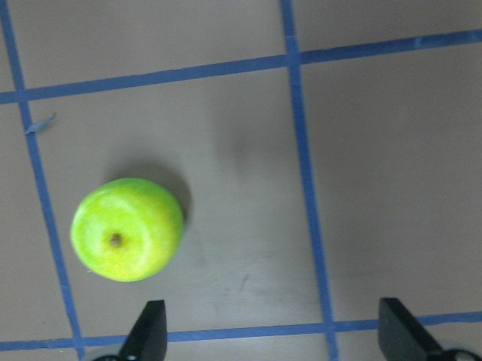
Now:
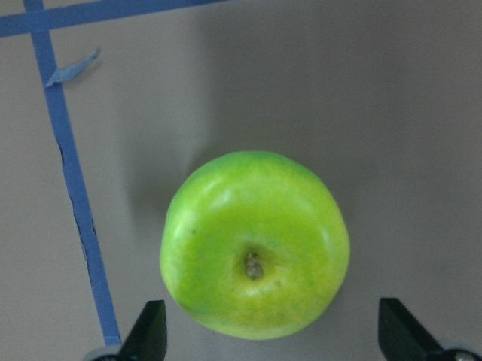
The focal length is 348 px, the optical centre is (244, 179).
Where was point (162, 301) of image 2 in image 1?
on the gripper
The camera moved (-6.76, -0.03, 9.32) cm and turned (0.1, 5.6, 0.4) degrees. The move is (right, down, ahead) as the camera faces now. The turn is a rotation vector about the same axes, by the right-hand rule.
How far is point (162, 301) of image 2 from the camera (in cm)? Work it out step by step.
In image 1: it moves with the camera, so can't triangulate
Depth by eye ≈ 14.3 cm
